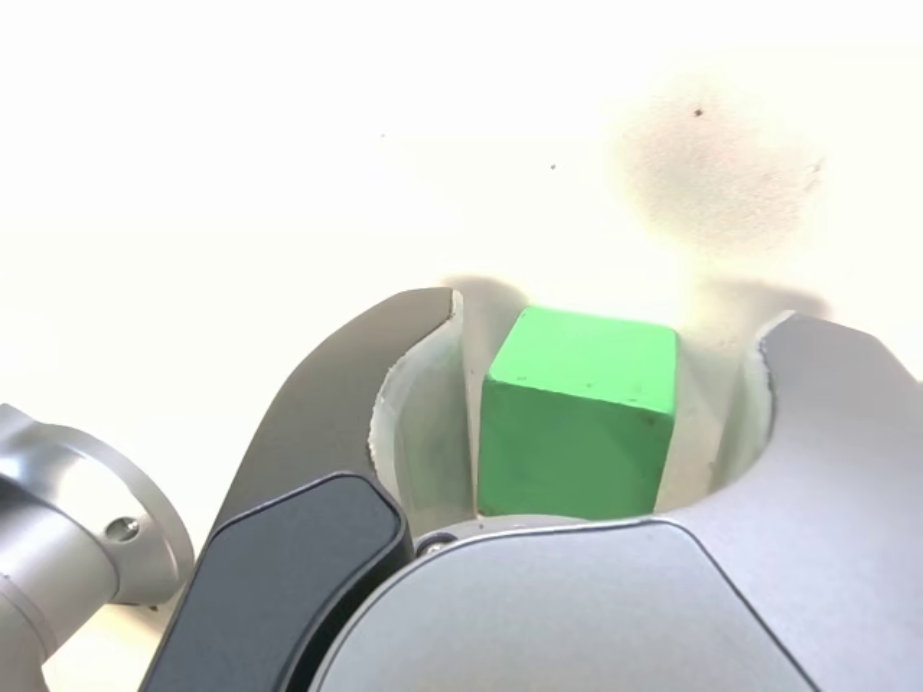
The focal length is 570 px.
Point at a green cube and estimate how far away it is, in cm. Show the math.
Pixel: (579, 400)
Opposite edges: (482, 409), (674, 419)
Span in pixels = √((674 - 482)² + (419 - 409)²) = 192 px
Actual span ≈ 4.0 cm
Distance = focal length × actual span / span in pixels = 570 × 4.0 / 192 = 11.9 cm
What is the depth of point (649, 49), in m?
0.121
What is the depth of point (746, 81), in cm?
11.8
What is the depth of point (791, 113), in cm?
11.8
